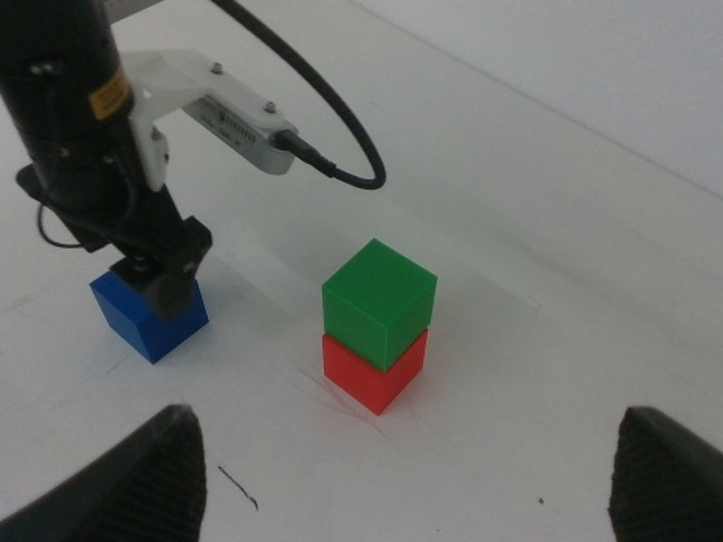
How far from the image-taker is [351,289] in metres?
0.40

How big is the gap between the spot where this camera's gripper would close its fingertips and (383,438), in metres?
0.35

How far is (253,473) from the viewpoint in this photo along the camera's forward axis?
444 millimetres

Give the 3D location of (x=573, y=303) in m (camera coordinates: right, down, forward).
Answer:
(0.167, 0.026, 0.534)

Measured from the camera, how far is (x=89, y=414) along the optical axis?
1.541ft

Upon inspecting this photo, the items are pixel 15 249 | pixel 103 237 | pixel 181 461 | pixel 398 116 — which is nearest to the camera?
pixel 181 461

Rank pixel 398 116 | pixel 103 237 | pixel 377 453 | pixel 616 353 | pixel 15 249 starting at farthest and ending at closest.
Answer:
pixel 398 116
pixel 15 249
pixel 616 353
pixel 377 453
pixel 103 237

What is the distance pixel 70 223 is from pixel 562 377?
341mm

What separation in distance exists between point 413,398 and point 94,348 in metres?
0.23

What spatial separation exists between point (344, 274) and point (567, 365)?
0.649 ft

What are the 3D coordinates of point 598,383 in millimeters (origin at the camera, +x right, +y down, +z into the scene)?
(171, 81, 489)

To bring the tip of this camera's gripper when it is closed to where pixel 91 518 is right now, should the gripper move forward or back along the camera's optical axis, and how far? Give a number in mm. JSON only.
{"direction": "back", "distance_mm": 39}

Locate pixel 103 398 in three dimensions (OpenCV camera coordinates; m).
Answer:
(-0.178, 0.088, 0.478)

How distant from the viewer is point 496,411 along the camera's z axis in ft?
1.56

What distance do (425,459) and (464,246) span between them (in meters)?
0.19

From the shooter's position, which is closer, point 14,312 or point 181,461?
point 181,461

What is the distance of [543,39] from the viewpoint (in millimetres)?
636

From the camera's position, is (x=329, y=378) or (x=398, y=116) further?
(x=398, y=116)

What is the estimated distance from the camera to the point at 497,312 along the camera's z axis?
1.726 feet

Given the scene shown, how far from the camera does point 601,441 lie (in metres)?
0.46

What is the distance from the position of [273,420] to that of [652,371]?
0.28 metres

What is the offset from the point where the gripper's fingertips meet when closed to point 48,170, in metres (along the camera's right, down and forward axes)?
(-0.156, -0.079, 0.208)

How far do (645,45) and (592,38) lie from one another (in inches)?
1.87

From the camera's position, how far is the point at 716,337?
51.7 centimetres

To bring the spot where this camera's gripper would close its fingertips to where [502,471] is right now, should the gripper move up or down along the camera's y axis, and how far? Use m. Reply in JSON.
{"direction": "down", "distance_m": 0.101}

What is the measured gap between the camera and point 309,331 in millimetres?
512

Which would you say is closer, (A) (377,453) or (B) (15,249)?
(A) (377,453)
